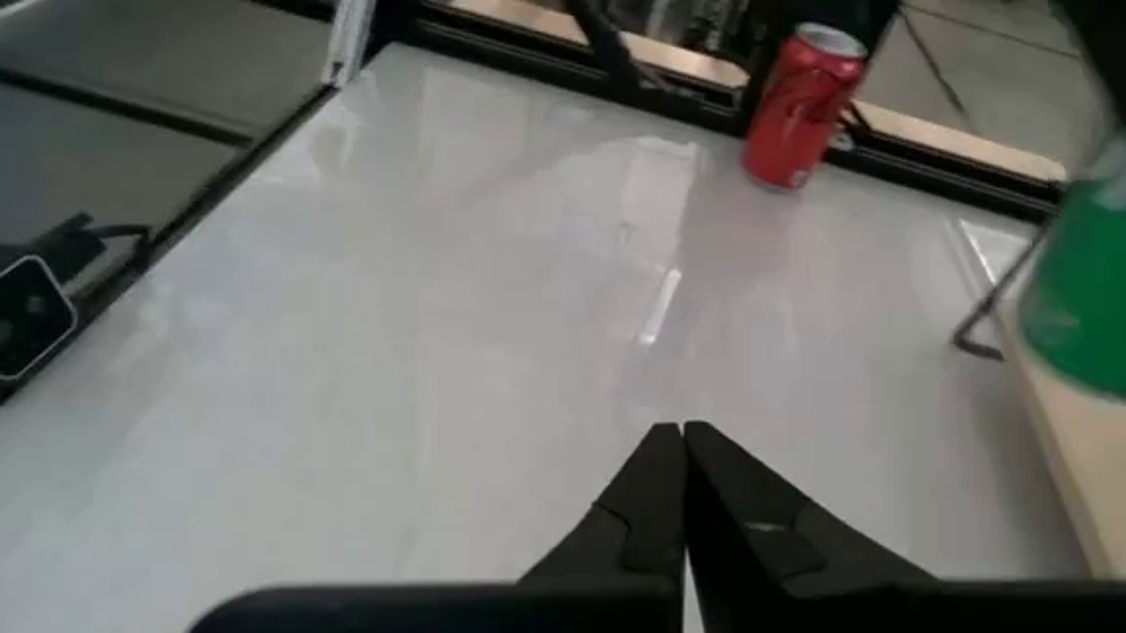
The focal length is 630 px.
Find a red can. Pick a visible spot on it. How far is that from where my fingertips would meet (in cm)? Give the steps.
Where the fingertips would meet: pixel (683, 454), depth ≈ 10.9 cm
Red can: pixel (818, 71), depth ≈ 49.8 cm
Ahead = object depth - fingertip depth = 49.8 - 10.9 = 38.9 cm
Right of the fingertips ≈ 14.5 cm
Down from the fingertips ≈ -23.7 cm
Straight-line distance = √(ahead² + right² + down²) = √(38.9² + 14.5² + (-23.7)²) = 47.8 cm
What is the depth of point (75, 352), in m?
0.300
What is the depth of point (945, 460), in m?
0.387
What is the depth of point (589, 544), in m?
0.065
